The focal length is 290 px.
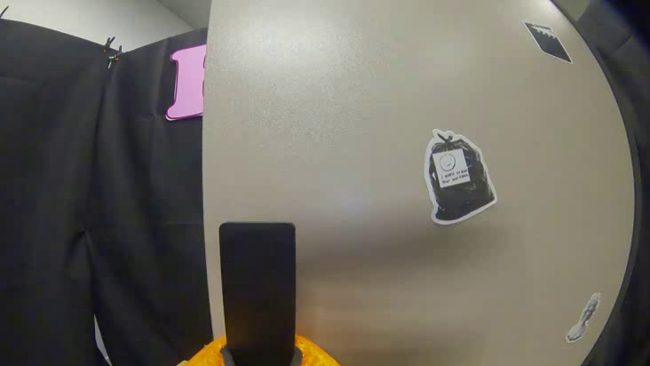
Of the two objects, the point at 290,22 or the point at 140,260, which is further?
the point at 140,260

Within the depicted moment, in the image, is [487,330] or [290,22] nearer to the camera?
[487,330]

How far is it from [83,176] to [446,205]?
3.496ft

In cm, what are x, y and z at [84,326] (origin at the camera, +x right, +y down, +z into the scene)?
(-82.8, 57.0, 60.8)

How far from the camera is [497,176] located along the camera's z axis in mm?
146

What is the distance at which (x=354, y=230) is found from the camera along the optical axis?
0.155 m

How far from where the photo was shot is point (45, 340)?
0.503 meters

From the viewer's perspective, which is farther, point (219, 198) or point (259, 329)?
point (219, 198)

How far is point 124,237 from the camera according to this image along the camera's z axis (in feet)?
2.318

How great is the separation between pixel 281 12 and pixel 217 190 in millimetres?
156

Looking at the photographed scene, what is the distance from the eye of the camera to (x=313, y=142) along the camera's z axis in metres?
0.163

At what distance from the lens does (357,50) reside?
165mm

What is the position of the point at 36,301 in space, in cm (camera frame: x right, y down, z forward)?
(-103.6, 47.6, 53.8)

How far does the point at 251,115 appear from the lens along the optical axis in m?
0.168

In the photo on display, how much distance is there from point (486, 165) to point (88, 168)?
1086 millimetres

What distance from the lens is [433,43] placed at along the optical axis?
158mm

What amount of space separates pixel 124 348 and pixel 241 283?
1024 mm

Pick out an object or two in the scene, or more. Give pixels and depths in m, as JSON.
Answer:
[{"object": "dark upright handle", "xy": [257, 295], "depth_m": 0.104}]
